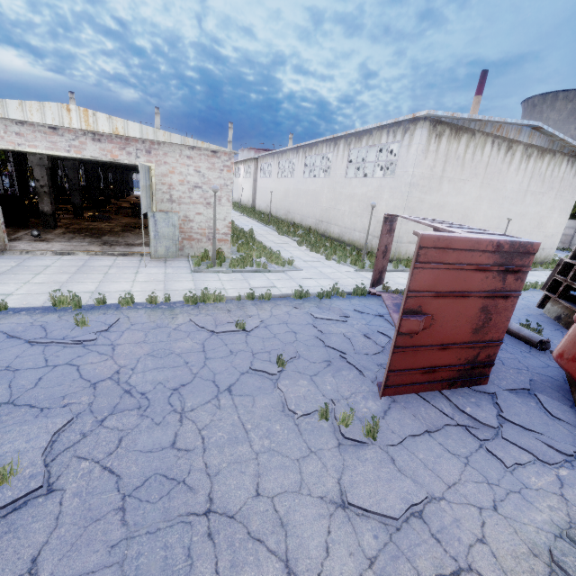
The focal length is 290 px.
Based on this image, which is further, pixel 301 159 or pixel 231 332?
pixel 301 159

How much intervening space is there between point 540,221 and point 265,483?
89.2 feet

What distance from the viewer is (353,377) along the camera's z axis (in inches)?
235

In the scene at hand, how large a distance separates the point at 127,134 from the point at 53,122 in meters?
2.43

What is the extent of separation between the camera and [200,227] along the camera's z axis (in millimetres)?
14133

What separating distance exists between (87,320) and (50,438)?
11.5 feet

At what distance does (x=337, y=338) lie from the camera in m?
7.54

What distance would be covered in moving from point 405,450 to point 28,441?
531 centimetres

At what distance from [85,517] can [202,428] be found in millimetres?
1597

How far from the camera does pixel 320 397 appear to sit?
536 centimetres

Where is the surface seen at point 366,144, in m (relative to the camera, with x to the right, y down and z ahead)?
(5.38, -9.81, 19.67)

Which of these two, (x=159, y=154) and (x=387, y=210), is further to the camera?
(x=387, y=210)

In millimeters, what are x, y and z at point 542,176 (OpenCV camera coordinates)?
(17615, -7701, 19953)

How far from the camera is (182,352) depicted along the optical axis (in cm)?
629

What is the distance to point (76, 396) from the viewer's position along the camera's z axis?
477cm

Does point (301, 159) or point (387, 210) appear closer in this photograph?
point (387, 210)

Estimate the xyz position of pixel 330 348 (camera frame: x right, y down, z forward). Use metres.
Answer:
(1.05, 1.50, 7.09)

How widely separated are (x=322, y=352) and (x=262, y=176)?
39.8m

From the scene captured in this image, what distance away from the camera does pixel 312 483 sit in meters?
3.75

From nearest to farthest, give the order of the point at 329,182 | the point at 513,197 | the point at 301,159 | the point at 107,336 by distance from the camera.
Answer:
the point at 107,336 < the point at 513,197 < the point at 329,182 < the point at 301,159

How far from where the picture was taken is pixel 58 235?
1530 centimetres

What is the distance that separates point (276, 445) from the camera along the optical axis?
426cm

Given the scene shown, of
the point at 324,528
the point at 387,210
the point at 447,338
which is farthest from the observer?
the point at 387,210
